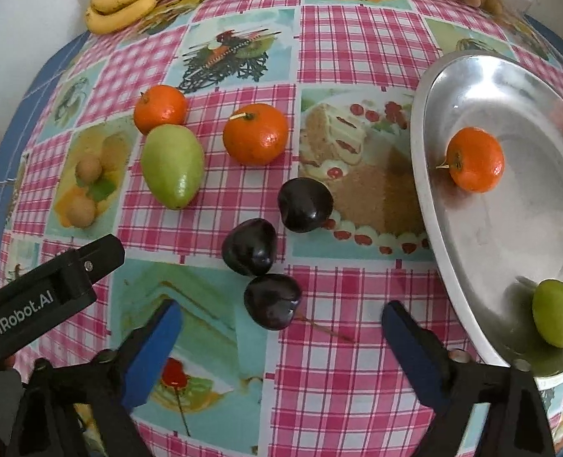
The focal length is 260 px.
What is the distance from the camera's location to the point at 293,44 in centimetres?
17.0

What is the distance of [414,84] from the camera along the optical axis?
0.475 feet

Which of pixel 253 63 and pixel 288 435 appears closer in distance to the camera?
pixel 288 435

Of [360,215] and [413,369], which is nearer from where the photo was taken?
[413,369]

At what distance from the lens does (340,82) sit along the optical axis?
6.03 inches

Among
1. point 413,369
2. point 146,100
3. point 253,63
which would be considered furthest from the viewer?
point 253,63

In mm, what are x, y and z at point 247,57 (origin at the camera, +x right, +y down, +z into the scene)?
(-27, -139, 174)

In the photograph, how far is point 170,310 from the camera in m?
0.094

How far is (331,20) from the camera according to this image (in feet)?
0.560

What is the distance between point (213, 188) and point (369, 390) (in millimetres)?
145

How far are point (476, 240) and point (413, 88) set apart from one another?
0.111 meters

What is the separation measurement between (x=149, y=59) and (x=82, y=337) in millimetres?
267

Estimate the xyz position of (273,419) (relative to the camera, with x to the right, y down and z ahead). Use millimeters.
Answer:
(-4, 104, 111)

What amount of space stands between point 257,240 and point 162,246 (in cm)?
7.0

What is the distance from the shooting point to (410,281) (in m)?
0.120

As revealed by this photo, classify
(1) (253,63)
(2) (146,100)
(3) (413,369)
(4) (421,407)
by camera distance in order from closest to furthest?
(3) (413,369) < (4) (421,407) < (2) (146,100) < (1) (253,63)

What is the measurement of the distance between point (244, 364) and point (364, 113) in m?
0.164

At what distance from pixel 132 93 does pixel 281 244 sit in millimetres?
204

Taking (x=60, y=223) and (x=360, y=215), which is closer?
(x=360, y=215)

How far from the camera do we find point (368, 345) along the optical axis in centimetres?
11.5

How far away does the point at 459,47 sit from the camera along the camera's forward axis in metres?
0.147

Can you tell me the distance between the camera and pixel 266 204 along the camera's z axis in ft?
0.466

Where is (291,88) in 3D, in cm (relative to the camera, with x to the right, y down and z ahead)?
(0.7, -9.6, 15.8)
